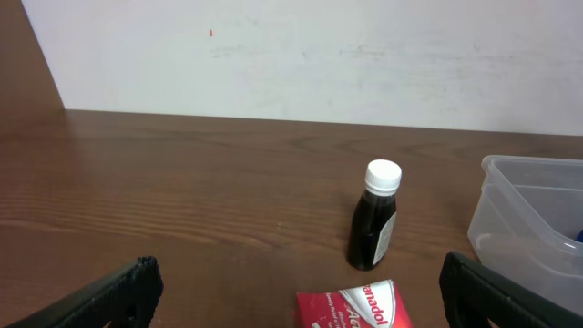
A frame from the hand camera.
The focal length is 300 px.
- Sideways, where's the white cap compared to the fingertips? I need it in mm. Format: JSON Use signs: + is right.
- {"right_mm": 77}
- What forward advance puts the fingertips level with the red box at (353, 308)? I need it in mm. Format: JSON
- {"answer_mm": 85}
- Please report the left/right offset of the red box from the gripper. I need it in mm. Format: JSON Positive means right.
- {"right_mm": 47}
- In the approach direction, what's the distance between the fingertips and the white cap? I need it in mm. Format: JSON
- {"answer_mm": 152}
